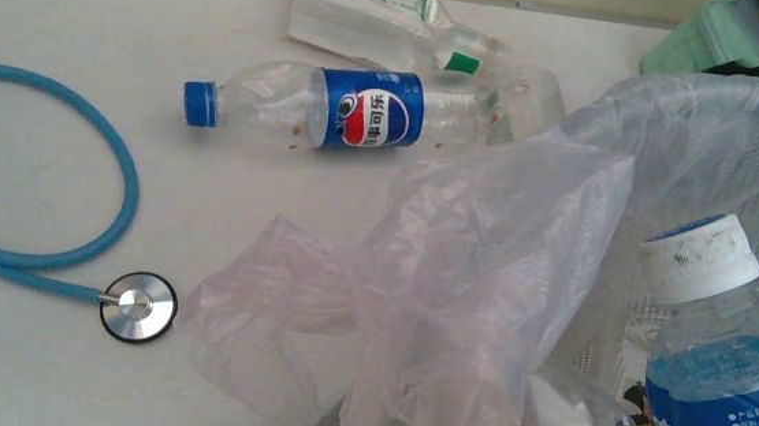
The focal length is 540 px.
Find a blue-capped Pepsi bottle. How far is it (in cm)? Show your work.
Location: (282, 104)
Edge pixels: (340, 70), (340, 146)
Apparent size = 146 - 70 = 76 px
Real size: about 5.4 cm
Distance from the camera = focal length * real size / apparent size = 540 * 5.4 / 76 = 38.4 cm
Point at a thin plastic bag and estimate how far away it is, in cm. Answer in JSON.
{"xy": [461, 288], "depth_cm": 8.3}
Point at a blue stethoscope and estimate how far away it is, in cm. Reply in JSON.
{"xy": [140, 305], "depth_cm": 33.6}
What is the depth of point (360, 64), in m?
0.471
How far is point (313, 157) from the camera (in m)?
0.423
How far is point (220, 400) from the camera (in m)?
0.336
